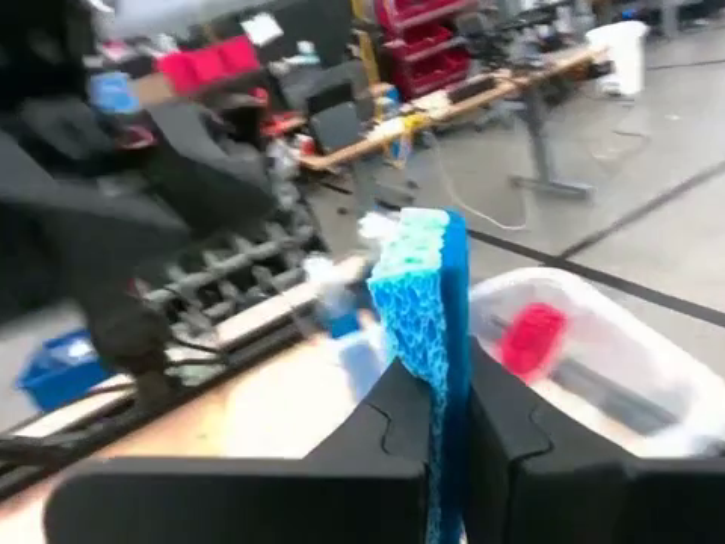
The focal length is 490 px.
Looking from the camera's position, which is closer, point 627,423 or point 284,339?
point 627,423

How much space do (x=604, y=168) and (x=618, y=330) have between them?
324.1 cm

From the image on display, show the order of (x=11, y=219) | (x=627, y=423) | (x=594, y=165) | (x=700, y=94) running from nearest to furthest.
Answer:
(x=11, y=219) → (x=627, y=423) → (x=594, y=165) → (x=700, y=94)

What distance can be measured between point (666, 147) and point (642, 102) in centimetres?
128.4

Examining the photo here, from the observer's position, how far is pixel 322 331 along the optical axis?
2.287 feet

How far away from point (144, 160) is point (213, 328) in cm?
62.6

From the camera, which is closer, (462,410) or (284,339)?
(462,410)

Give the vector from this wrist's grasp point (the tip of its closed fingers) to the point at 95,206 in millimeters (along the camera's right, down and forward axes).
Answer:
(-87, -37, 27)

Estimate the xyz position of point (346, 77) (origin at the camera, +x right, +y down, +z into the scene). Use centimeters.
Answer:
(-7.1, -88.5, 223.3)

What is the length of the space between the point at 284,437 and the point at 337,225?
290.2 cm

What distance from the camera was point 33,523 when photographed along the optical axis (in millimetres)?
534

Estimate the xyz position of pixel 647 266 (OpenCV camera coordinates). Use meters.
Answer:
(1.209, -0.023, 2.016)

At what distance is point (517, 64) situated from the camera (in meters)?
2.621

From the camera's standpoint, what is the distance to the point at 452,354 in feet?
0.268

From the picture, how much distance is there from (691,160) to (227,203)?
335.5 centimetres

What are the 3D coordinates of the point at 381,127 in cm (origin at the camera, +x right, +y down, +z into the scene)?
(9.3, -70.3, 238.4)

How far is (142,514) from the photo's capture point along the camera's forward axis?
0.119 ft

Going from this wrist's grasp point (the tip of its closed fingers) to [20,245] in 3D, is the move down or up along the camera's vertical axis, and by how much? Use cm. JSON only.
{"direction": "up", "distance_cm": 2.7}

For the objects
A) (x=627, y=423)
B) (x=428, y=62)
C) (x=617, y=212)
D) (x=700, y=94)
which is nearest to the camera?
(x=627, y=423)

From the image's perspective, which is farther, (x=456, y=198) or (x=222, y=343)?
(x=456, y=198)

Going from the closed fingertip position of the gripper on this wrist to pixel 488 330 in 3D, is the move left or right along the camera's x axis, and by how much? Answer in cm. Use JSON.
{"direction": "right", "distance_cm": 8.2}

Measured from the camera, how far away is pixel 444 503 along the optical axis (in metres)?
0.081

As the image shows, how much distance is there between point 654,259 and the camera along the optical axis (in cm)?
205.5

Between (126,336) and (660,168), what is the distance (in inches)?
122.51

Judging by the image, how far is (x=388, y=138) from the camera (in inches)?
90.95

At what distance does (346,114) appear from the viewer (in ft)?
7.424

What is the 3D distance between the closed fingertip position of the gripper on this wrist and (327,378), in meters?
0.500
